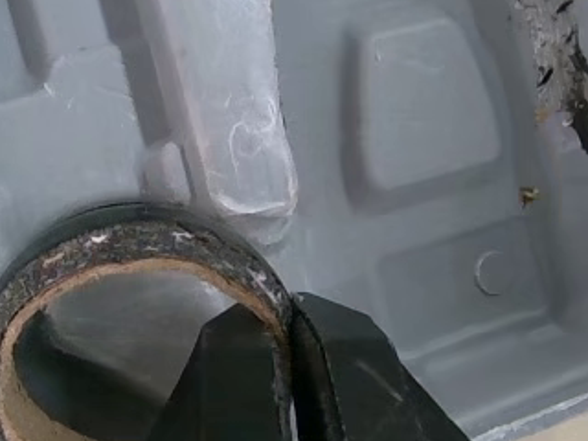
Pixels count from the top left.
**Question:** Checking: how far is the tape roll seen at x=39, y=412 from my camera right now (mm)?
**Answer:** 96 mm.

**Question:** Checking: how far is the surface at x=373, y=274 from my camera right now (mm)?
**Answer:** 118 mm.

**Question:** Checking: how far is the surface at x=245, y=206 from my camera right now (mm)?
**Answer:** 102 mm.

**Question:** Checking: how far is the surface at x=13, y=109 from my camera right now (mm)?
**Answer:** 99 mm.

